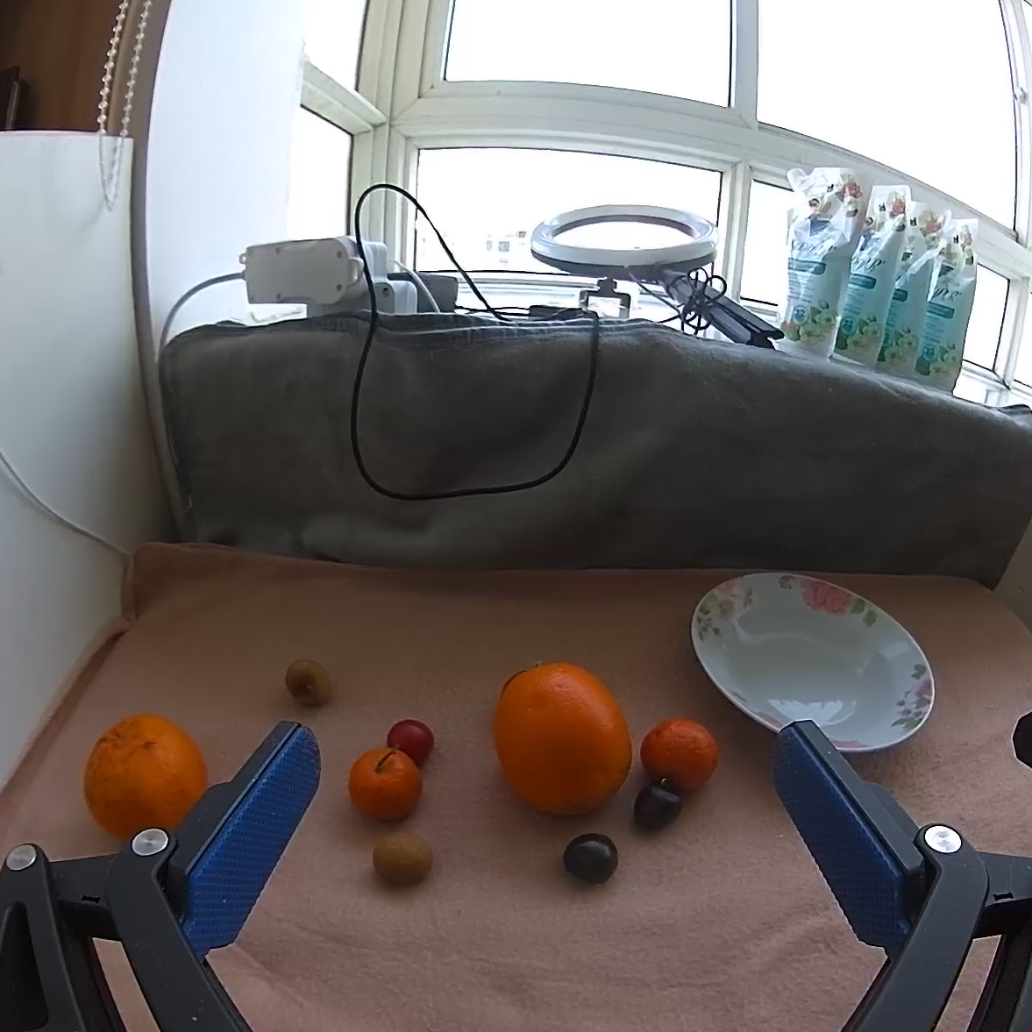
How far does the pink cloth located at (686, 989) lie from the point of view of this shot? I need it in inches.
I'd estimate 6.7in.
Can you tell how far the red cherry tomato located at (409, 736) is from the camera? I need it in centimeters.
27.1cm or so.
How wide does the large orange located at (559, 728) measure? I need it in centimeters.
6.3cm or so.
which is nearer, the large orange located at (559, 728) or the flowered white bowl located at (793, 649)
Should be the large orange.
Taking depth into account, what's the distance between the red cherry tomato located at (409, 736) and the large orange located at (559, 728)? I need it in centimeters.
I'd say 8.8cm.
